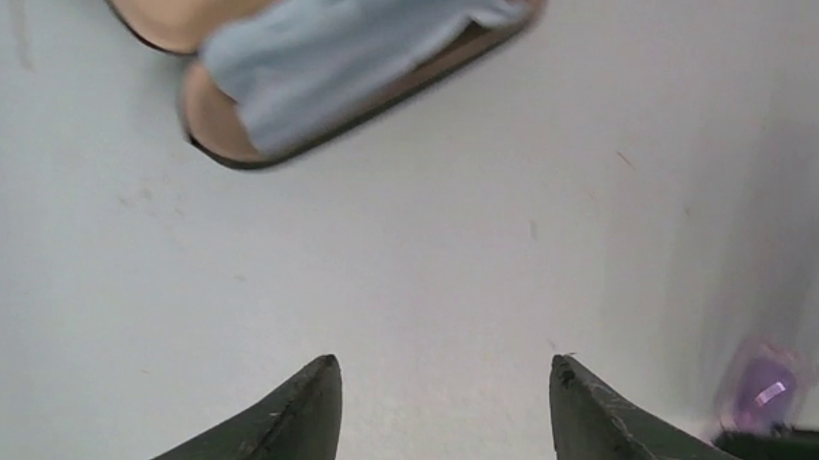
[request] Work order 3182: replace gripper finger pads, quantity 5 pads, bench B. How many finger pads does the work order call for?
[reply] 5 pads
[request] In the direction the gripper is pointing, how far off is the light blue cloth at (343,34)? Round it. Don't use digits.
[reply] Seventeen centimetres
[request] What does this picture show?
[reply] It shows a gripper's view of a pale surface with a blue cloth on a brown, dark-rimmed object and a small purple item off to one side.
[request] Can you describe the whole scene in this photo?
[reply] A pale, slightly marked surface fills most of the view, with a light blue cloth lying across a brown, dark-edged object with rounded ends at the top. Two dark gripper fingers reach in from the bottom edge. At the lower right there is a purple item that looks clear around its edges, next to something dark.
[request] After going 11 centimetres forward, am I still short of the point at (764,385)? Yes or no?
[reply] Yes
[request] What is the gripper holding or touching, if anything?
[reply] Nothing that can be seen
